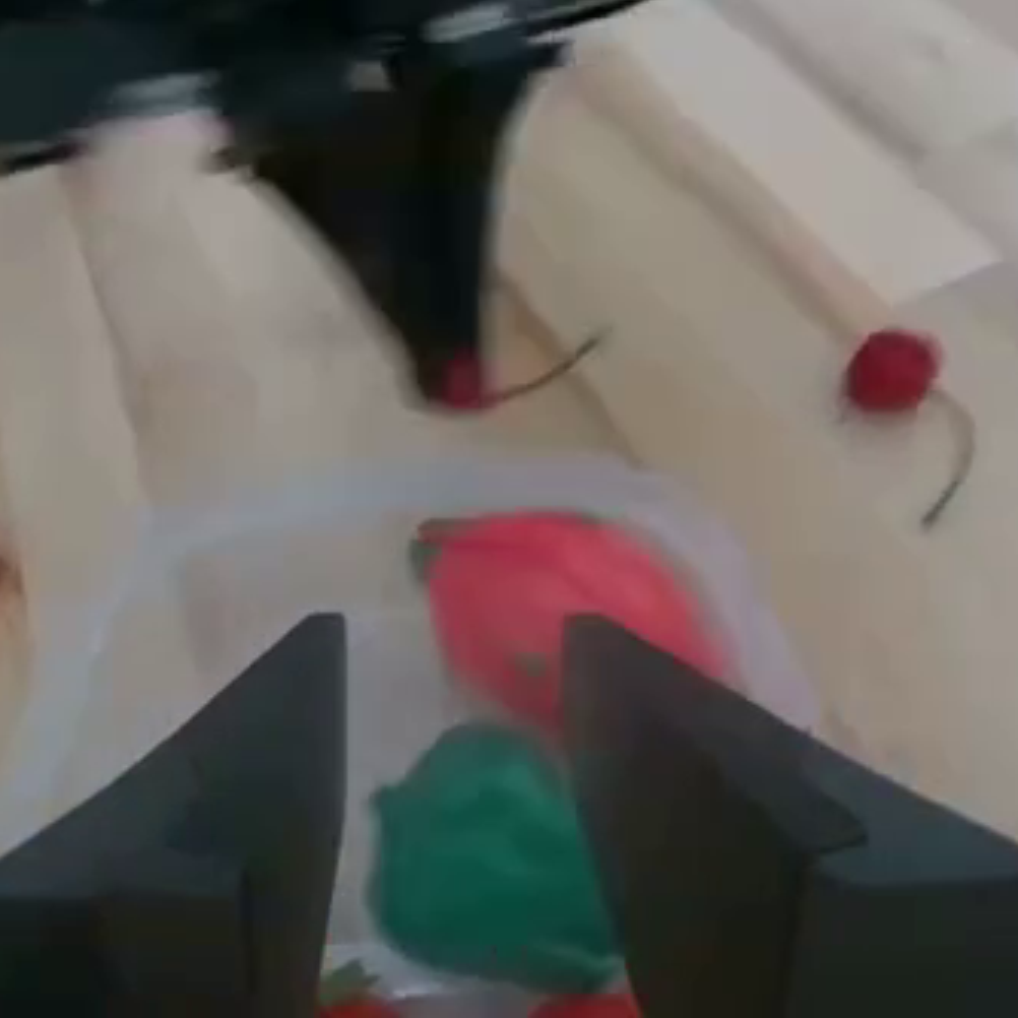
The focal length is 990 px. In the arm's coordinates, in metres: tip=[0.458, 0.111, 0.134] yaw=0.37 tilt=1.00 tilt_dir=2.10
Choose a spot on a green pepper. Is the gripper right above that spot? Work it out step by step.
Green pepper: at (486, 906)
Going straight down, the gripper lands at: (551, 863)
Gap right in the image ≈ -0.012 m
Gap up in the image ≈ -0.007 m
Image right, in the arm's axes = (cos(yaw), sin(yaw)) = (cos(0.37), sin(0.37)) = (0.932, 0.362)
Image up, in the arm's axes = (-sin(yaw), cos(yaw)) = (-0.362, 0.932)
Move = gap right × image right + gap up × image up = -0.012 × (0.932, 0.362) + (-0.007) × (-0.362, 0.932) = (-0.009, -0.011) m
Target = tip + move = (0.458, 0.111) + (-0.009, -0.011) = (0.449, 0.100) m
Distance to move = √((-0.009)² + (-0.011)²) = 0.014 m
Lined up (within 0.02 m)? 0.014 < 0.02, so yes
